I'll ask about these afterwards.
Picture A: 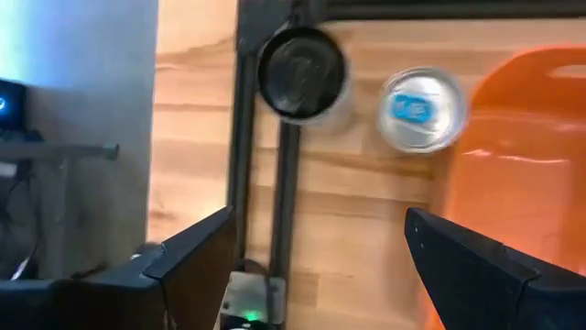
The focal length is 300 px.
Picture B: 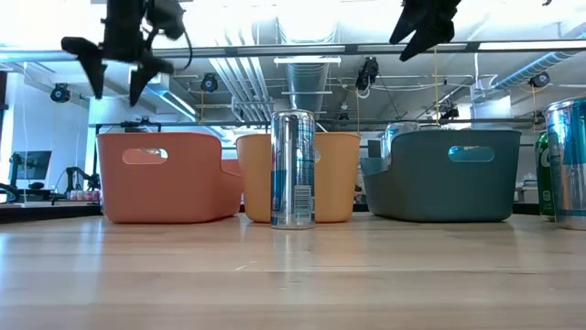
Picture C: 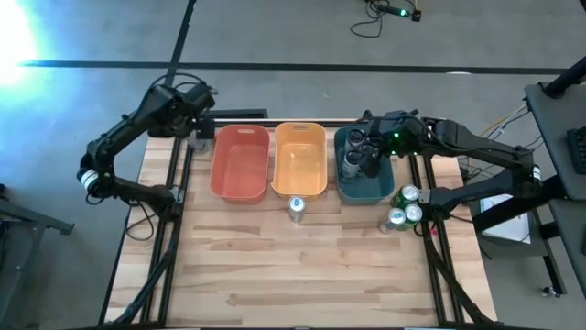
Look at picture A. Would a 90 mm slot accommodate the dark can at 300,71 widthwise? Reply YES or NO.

YES.

